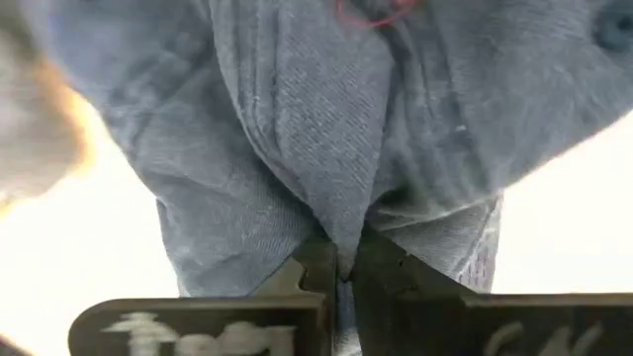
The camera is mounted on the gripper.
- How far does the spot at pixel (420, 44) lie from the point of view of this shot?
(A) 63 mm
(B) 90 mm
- B
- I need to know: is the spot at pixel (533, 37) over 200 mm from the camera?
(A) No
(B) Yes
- A
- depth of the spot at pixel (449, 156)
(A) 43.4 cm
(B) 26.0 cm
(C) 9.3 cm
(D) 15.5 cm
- C
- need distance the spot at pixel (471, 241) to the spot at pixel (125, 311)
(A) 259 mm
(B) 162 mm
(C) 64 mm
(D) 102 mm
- D
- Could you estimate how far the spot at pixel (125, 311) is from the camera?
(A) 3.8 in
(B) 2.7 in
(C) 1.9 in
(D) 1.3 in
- D
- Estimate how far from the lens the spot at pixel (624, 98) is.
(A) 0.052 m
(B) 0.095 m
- B
